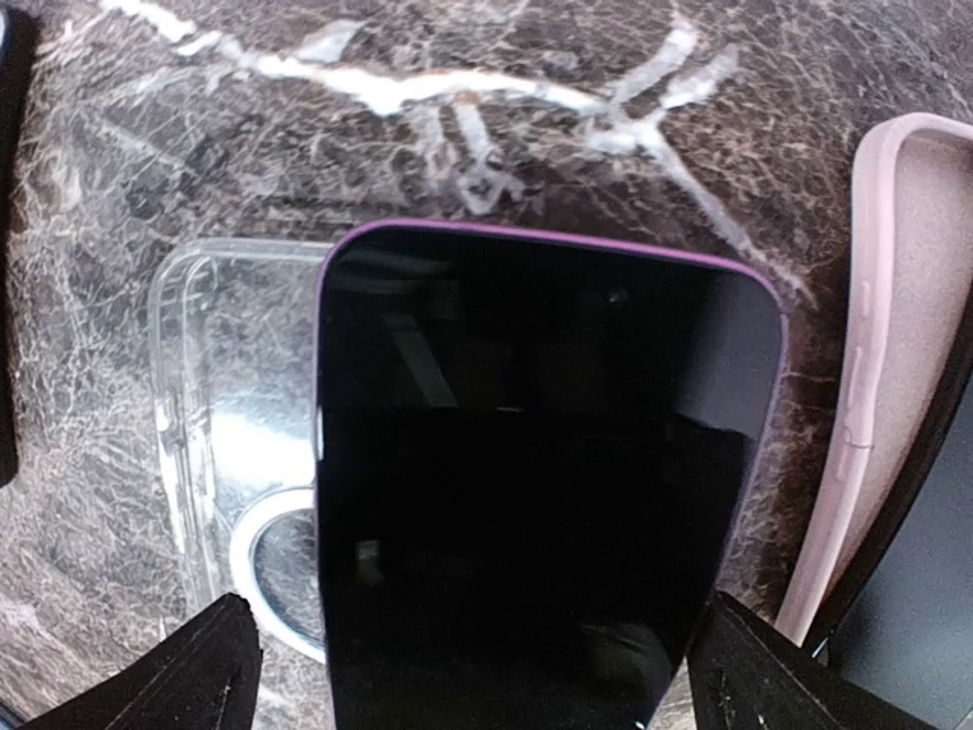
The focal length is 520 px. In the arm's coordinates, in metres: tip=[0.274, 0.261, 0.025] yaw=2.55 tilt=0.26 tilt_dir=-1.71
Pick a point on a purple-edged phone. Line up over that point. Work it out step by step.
Purple-edged phone: pixel (532, 457)
Spot straight below the gripper: (475, 623)
Error right in the image ≈ 0.010 m
Error up in the image ≈ 0.038 m
Image right, in the arm's axes = (cos(yaw), sin(yaw)) = (cos(2.55), sin(2.55)) = (-0.830, 0.558)
Image up, in the arm's axes = (-sin(yaw), cos(yaw)) = (-0.558, -0.830)
Move = error right × image right + error up × image up = 0.010 × (-0.830, 0.558) + 0.038 × (-0.558, -0.830) = (-0.030, -0.026) m
Target = tip + move = (0.274, 0.261) + (-0.030, -0.026) = (0.244, 0.235) m
Length of the move = √((-0.030)² + (-0.026)²) = 0.040 m
Lined up already (within 0.02 m)? 0.040 ≥ 0.02, so no
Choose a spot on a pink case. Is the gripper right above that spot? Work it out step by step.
Pink case: pixel (897, 352)
Spot straight below the gripper: (475, 623)
Error right in the image ≈ 0.082 m
Error up in the image ≈ 0.056 m
Image right, in the arm's axes = (cos(yaw), sin(yaw)) = (cos(2.55), sin(2.55)) = (-0.830, 0.558)
Image up, in the arm's axes = (-sin(yaw), cos(yaw)) = (-0.558, -0.830)
Move = error right × image right + error up × image up = 0.082 × (-0.830, 0.558) + 0.056 × (-0.558, -0.830) = (-0.099, -0.001) m
Target = tip + move = (0.274, 0.261) + (-0.099, -0.001) = (0.175, 0.260) m
Length of the move = √((-0.099)² + (-0.001)²) = 0.099 m
Lined up (within 0.02 m)? 0.099 ≥ 0.02, so no
